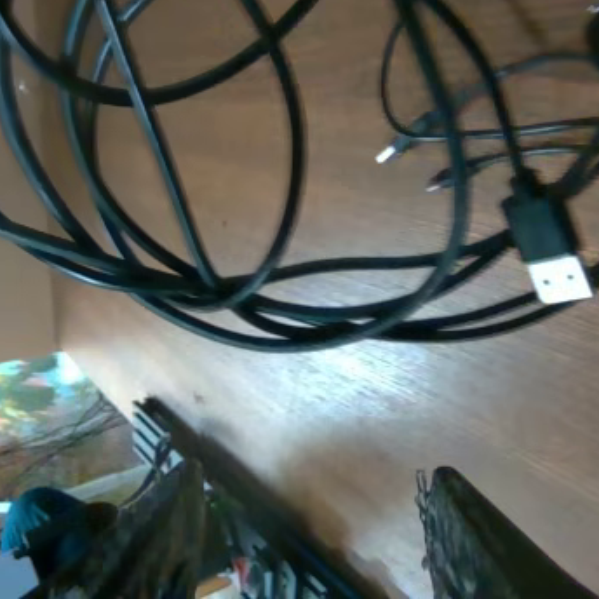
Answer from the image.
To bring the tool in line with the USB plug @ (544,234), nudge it right.
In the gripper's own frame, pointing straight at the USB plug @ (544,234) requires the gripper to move up.
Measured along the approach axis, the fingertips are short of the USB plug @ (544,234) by 7 cm.
